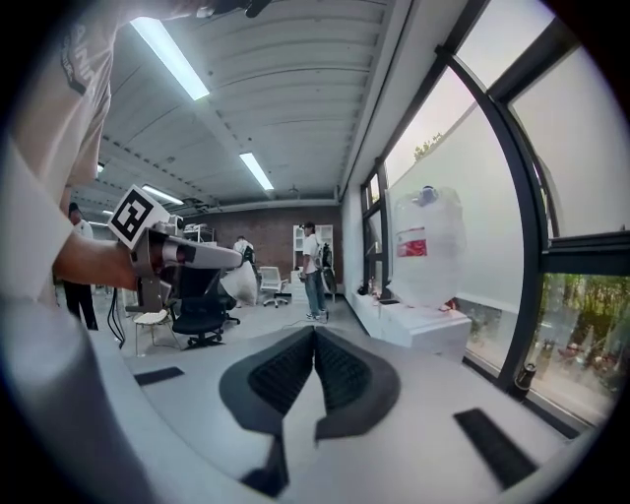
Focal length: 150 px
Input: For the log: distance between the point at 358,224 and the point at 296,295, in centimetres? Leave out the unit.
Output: 218
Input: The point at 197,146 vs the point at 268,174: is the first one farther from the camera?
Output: nope
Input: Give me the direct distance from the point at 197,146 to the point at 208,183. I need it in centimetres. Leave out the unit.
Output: 146
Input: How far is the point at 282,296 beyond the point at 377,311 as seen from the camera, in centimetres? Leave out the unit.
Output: 196
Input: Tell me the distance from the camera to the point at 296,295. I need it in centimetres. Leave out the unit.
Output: 351
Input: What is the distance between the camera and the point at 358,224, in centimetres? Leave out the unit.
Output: 300
